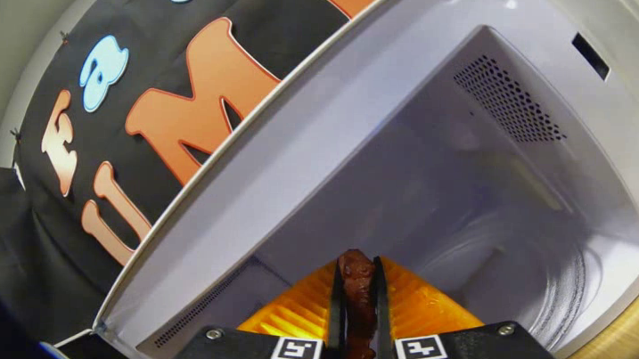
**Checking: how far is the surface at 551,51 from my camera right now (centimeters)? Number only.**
6.4

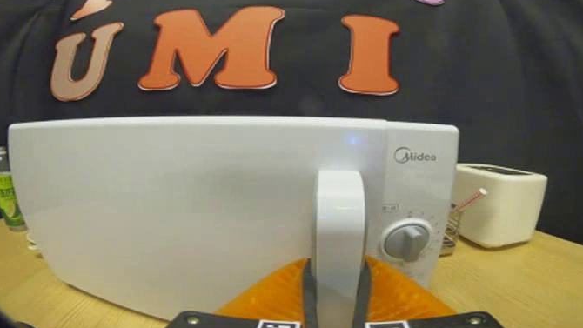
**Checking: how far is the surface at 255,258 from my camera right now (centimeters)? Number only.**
15.0

